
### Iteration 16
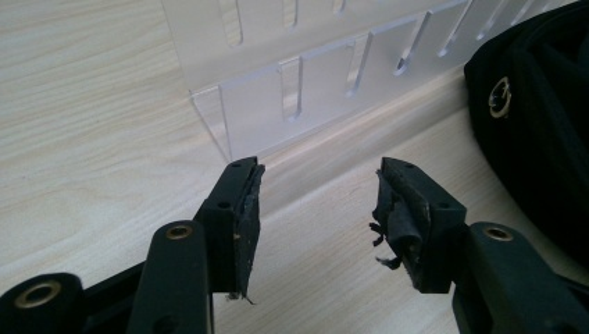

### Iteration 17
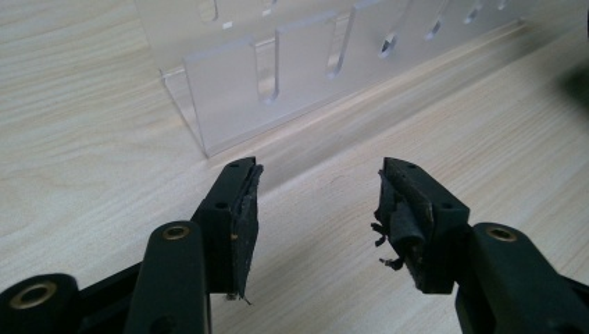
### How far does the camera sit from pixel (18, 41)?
7.2in.

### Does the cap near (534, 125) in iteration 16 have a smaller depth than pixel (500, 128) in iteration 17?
Yes.

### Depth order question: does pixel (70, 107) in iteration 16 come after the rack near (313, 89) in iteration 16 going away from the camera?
Yes.

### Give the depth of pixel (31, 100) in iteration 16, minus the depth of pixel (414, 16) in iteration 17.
1.1in.

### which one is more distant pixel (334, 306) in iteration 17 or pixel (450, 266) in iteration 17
Pixel (334, 306) in iteration 17.

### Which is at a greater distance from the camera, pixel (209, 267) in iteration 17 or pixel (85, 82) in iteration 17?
Pixel (85, 82) in iteration 17.

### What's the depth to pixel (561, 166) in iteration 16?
5.8in.

